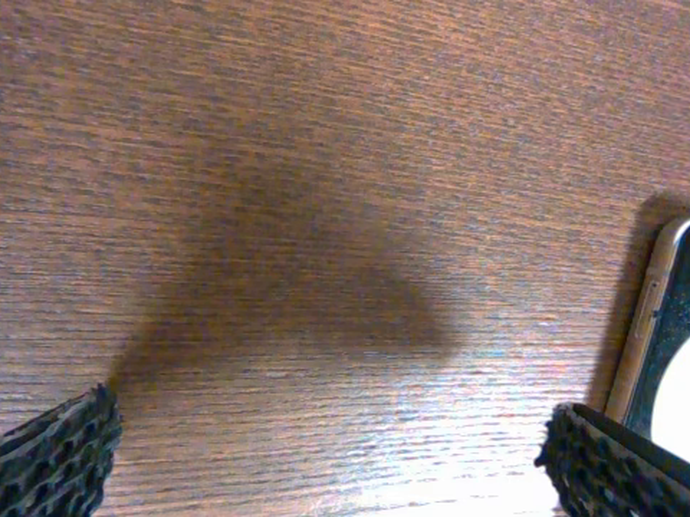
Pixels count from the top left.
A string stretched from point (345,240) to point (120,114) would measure 5.5 centimetres.
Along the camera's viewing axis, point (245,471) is 10.6 centimetres out.
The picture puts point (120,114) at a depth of 9.6 centimetres.
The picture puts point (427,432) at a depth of 11.6 centimetres.
